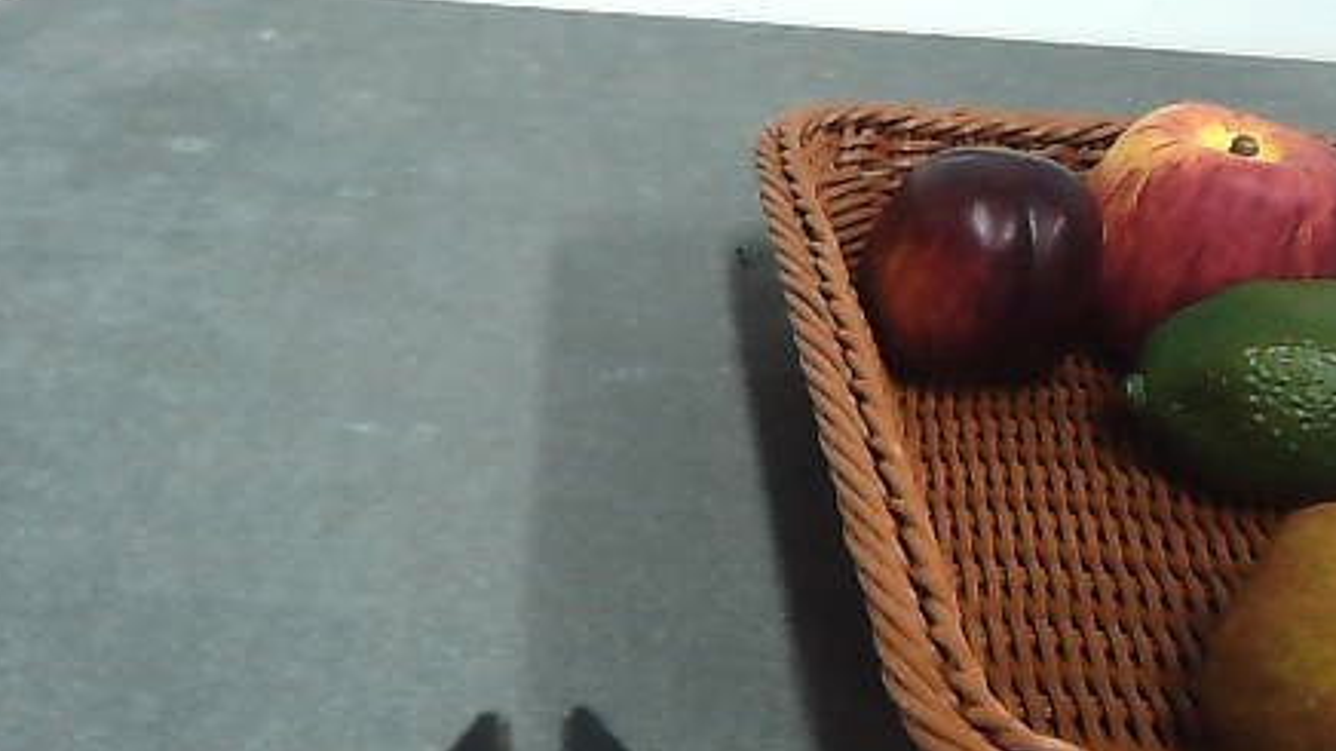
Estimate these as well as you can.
Q1. need width of the red fruit located at (982, 262)
Measure in centimetres. Format: JSON
A1. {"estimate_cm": 6}

Q2. How far apart, point to point, are the red fruit located at (982, 262) and the green fruit located at (1288, 387) (centimetres)? Format: JSON
A2. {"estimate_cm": 8}

Q3. How far away does the green fruit located at (1288, 387) sit from the point where this was shot (centimetres)? Format: JSON
A3. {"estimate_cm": 33}

